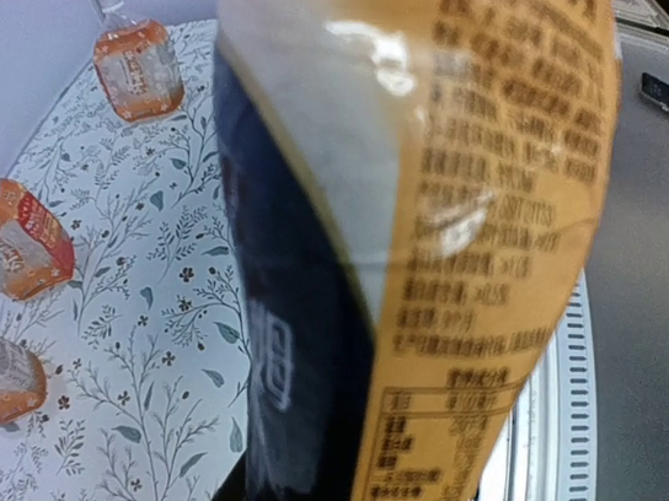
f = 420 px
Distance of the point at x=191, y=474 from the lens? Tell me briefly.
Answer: It's about 32.0 cm away.
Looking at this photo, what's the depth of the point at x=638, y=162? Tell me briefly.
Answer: Close to 45.0 cm.
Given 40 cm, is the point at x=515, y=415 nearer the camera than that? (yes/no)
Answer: Yes.
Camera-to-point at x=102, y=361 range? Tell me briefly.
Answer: It's about 38.1 cm away.
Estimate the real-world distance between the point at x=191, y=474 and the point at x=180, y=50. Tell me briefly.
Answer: Close to 67.9 cm.
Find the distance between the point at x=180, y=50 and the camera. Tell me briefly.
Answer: I'd say 67.0 cm.
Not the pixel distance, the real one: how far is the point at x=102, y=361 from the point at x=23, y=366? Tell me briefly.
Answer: approx 8.6 cm
